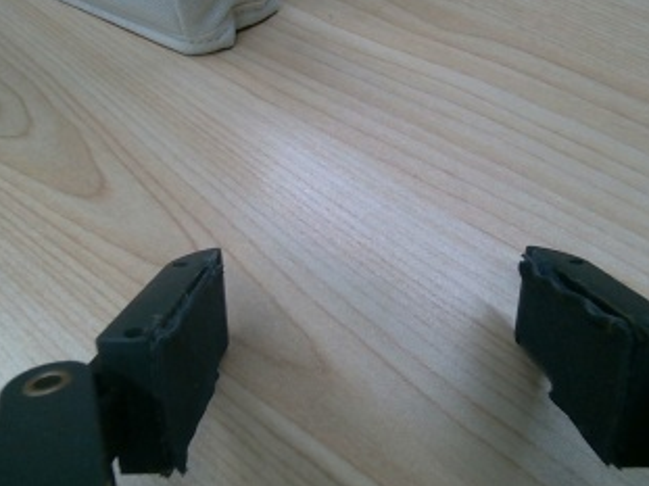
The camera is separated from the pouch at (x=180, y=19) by 14.7cm.
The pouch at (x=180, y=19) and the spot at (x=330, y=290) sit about 10.3cm from each other.
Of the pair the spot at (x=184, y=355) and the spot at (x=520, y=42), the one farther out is the spot at (x=520, y=42).
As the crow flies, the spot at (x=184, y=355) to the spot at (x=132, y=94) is 11.1cm.
